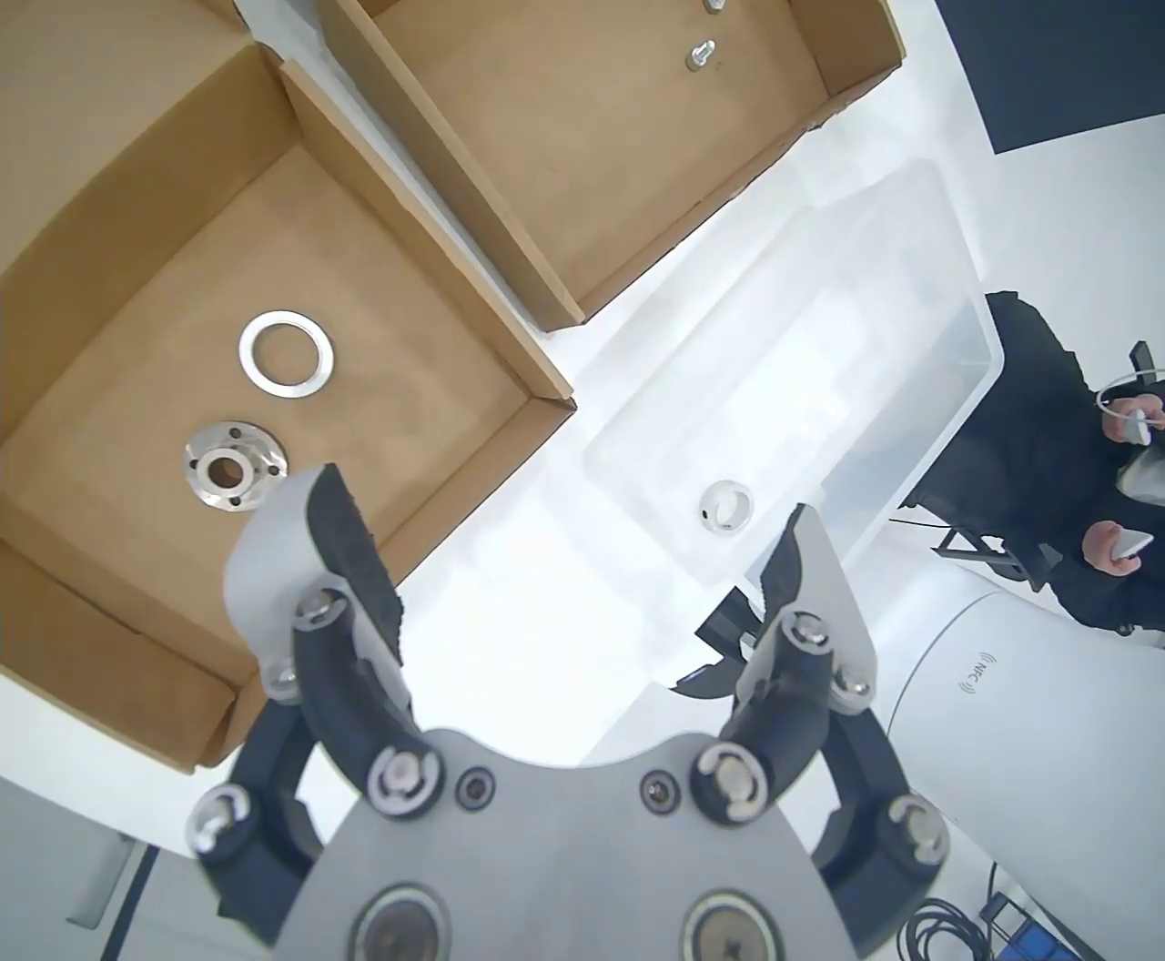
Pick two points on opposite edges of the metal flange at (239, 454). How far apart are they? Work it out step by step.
Physical span ≈ 5.6 cm
Opposite edges: (199, 498), (263, 429)
Apparent span = √((263 - 199)² + (498 - 429)²) = 94 px
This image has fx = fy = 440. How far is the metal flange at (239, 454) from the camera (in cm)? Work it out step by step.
Depth = focal length × physical span / apparent span = 440 × 5.6 / 94 = 26.2 cm
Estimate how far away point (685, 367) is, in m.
0.353
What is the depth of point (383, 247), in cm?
26.1
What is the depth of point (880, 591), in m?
0.424
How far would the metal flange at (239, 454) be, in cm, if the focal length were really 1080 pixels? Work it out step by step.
Depth = focal length × physical span / apparent span = 1080 × 5.6 / 94 = 64.3 cm
